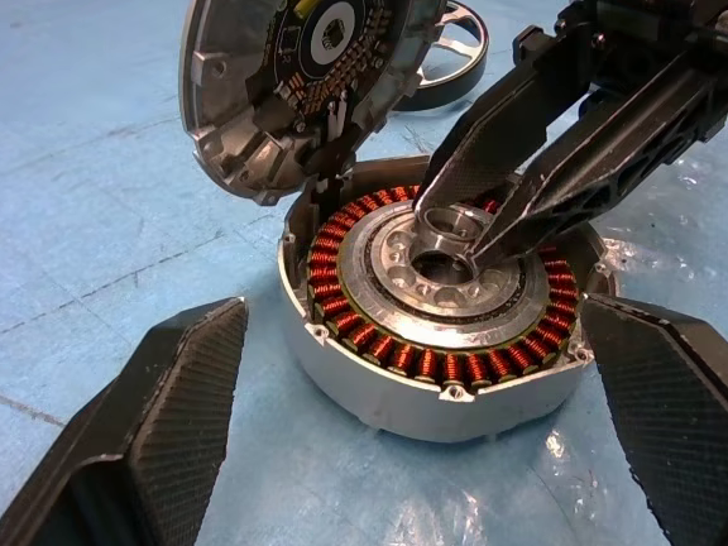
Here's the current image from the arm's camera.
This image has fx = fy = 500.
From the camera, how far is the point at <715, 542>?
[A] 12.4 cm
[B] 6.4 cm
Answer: [B] 6.4 cm
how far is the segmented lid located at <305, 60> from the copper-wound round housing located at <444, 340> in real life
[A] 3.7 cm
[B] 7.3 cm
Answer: [B] 7.3 cm
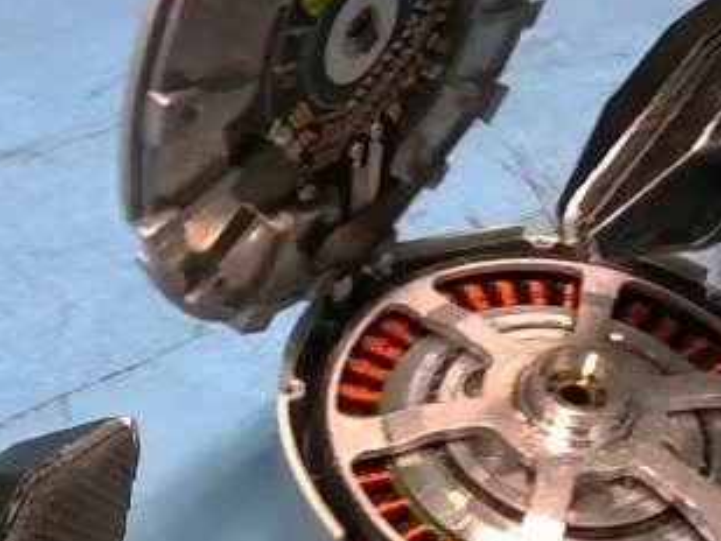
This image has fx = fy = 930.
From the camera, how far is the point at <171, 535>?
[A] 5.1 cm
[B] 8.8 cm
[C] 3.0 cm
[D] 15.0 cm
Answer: [D] 15.0 cm
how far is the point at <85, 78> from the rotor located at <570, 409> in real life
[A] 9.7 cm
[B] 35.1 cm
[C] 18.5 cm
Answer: [C] 18.5 cm
